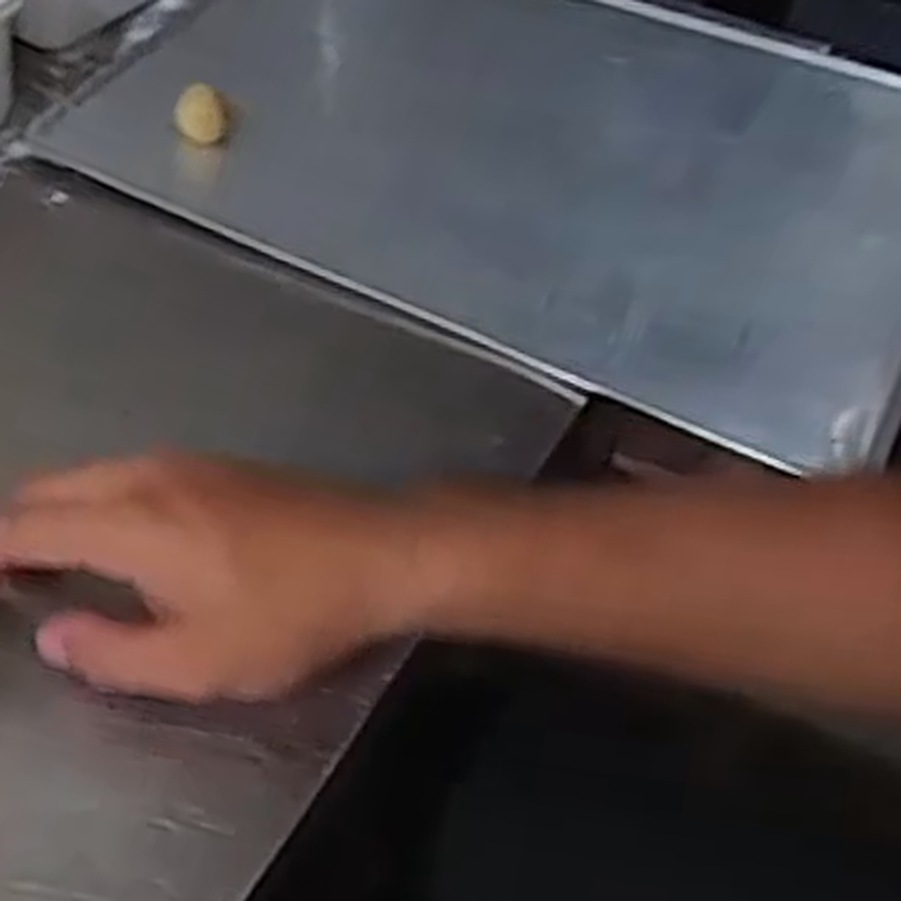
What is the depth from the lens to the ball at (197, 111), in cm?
67.9
